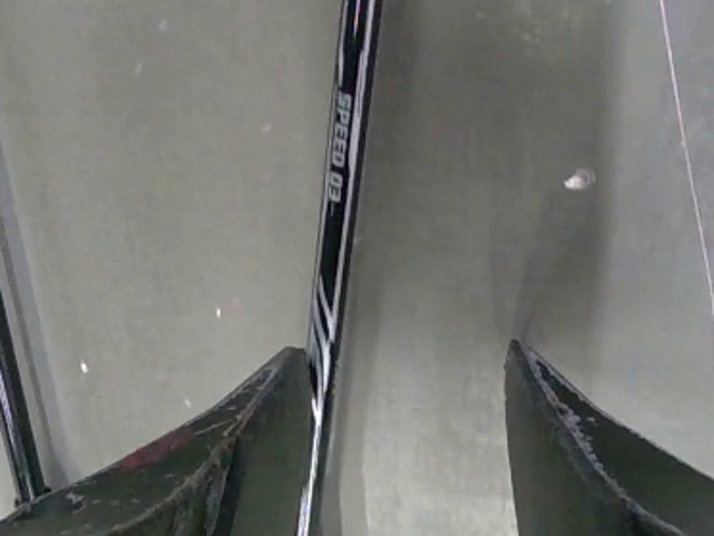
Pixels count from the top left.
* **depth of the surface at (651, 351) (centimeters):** 14
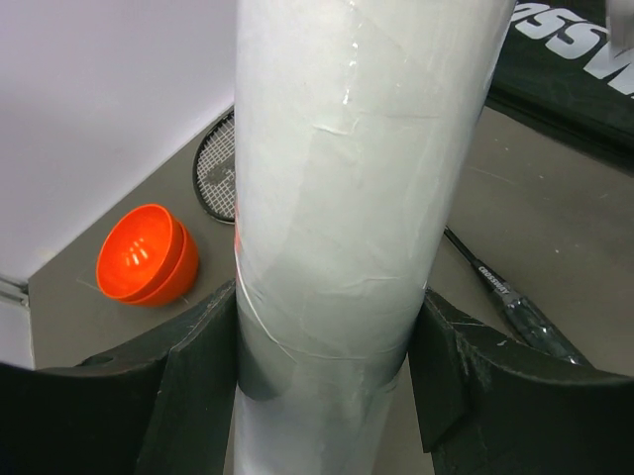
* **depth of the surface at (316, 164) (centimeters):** 8
